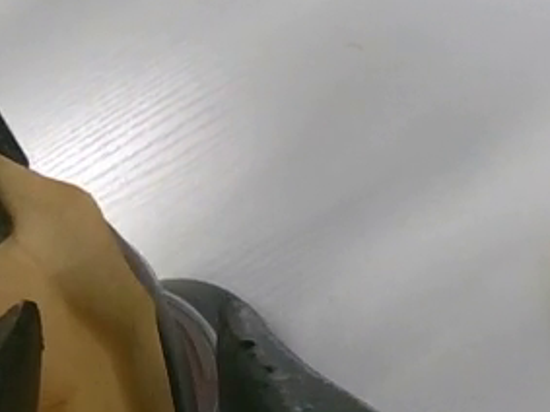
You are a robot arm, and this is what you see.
How far is pixel 296,263 from me, looking through this camera, in meters? Number only. -> 0.331
what depth is pixel 117,179 at
Report lengths in meters. Number only. -> 0.350
Can you estimate how far pixel 24,34 is from pixel 296,263, in meters? Number only. -> 0.180
